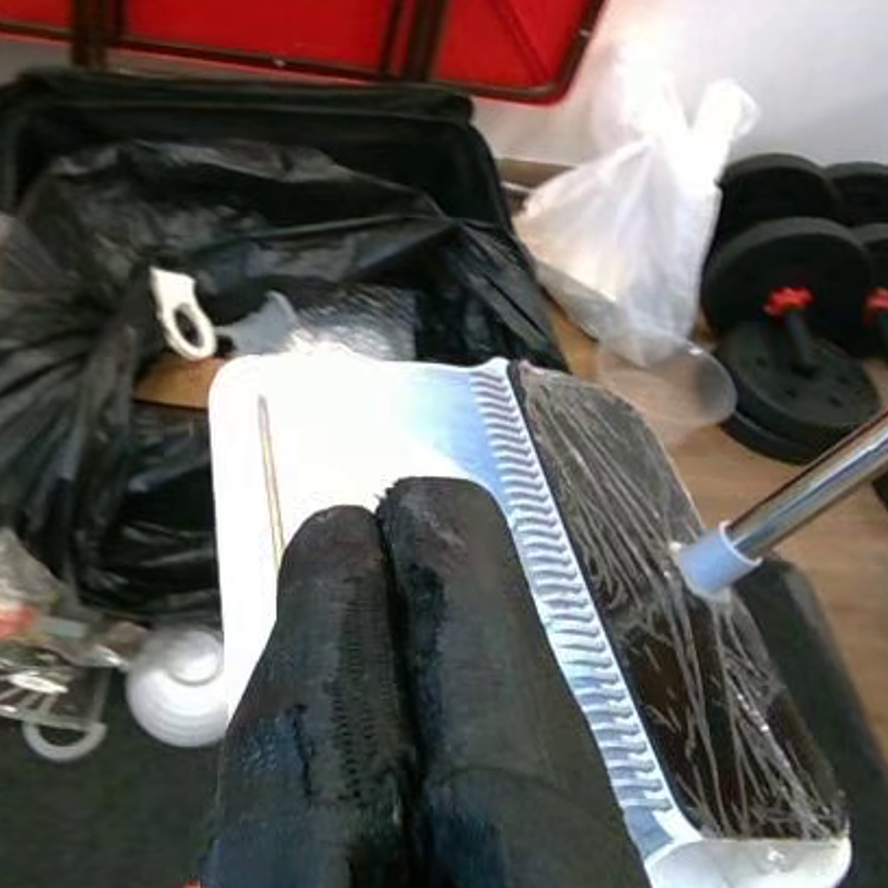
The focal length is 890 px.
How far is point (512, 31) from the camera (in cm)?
110.9
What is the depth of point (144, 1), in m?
1.04
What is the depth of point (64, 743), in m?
0.69
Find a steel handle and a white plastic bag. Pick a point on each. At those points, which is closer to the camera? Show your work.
Steel handle: pixel (862, 455), depth ≈ 37.7 cm
White plastic bag: pixel (643, 223), depth ≈ 111.7 cm
Comparison: 37.7 < 111.7
Closer to the camera: steel handle
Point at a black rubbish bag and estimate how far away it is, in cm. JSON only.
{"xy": [90, 301], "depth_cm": 75.1}
